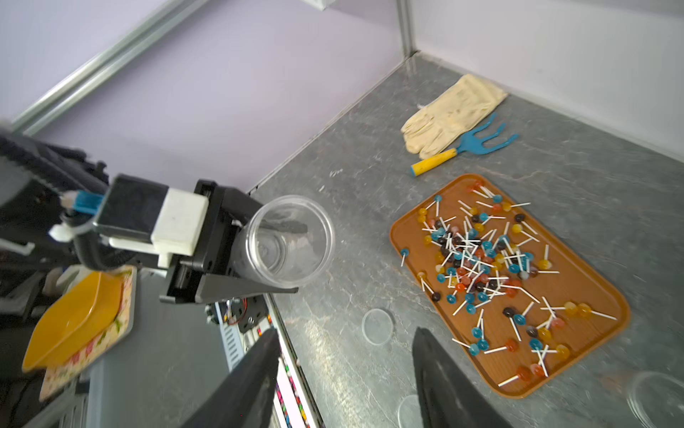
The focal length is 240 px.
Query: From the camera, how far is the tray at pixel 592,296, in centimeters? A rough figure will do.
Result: About 35 centimeters.
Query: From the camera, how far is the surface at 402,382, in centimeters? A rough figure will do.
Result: About 38 centimeters.
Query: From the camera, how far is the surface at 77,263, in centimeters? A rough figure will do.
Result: About 17 centimeters.
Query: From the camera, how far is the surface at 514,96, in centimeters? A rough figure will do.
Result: About 55 centimeters.
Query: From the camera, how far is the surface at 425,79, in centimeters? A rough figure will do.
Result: About 68 centimeters.
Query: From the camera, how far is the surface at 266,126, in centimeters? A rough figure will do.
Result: About 68 centimeters.
